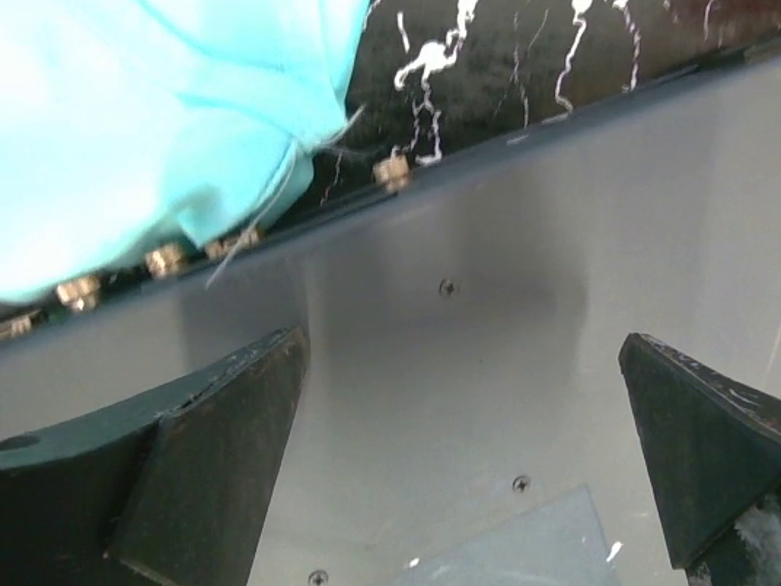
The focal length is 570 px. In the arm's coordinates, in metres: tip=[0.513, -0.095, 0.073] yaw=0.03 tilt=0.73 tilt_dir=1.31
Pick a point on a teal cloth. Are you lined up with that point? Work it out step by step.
Teal cloth: at (179, 48)
Where the gripper would land if it went straight down: (449, 331)
Gap right in the image ~ -0.071 m
Gap up in the image ~ 0.076 m
Image right, in the arm's axes = (cos(yaw), sin(yaw)) = (cos(0.03), sin(0.03)) = (1.000, 0.030)
Image up, in the arm's axes = (-sin(yaw), cos(yaw)) = (-0.030, 1.000)
Move = gap right * image right + gap up * image up = -0.071 * (1.000, 0.030) + 0.076 * (-0.030, 1.000) = (-0.073, 0.074) m
New position = tip + move = (0.513, -0.095) + (-0.073, 0.074) = (0.440, -0.021) m
Length of the move = sqrt((-0.073)**2 + 0.074**2) = 0.104 m
Lined up (within 0.02 m)? 0.104 >= 0.02, so no
